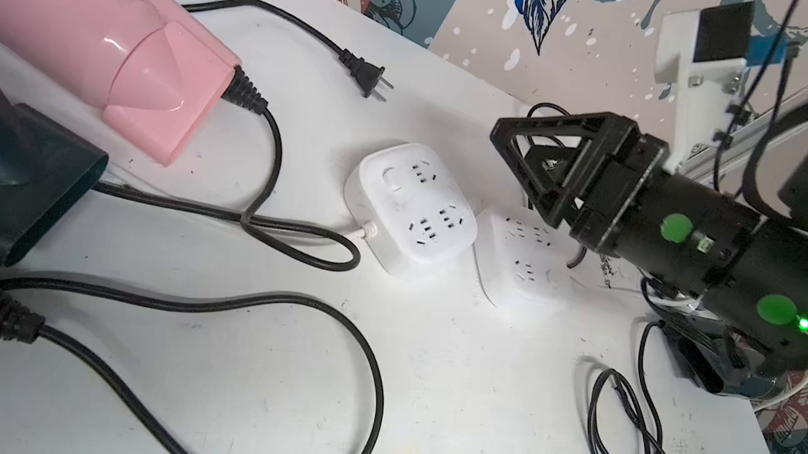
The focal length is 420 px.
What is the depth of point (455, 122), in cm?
46.1
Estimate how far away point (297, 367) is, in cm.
26.1
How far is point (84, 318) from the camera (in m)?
0.211
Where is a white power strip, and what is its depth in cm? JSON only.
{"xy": [404, 197], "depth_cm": 32.9}
